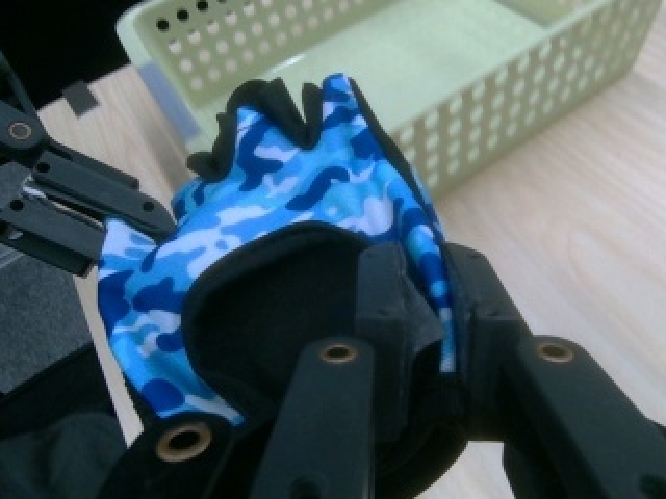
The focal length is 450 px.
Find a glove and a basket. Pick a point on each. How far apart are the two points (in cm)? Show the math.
Glove: at (219, 296), depth ≈ 9.0 cm
Basket: at (463, 94), depth ≈ 22.0 cm
Gap across the image ≈ 11.2 cm
Depth gap = 22.0 - 9.0 = 13.0 cm
Straight-line distance = sqrt(gap across the image^2 + depth gap^2) = sqrt(11.2^2 + 13.0^2) = 17.2 cm
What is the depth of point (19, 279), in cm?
106.7
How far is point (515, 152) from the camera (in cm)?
29.1
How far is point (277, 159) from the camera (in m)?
0.106
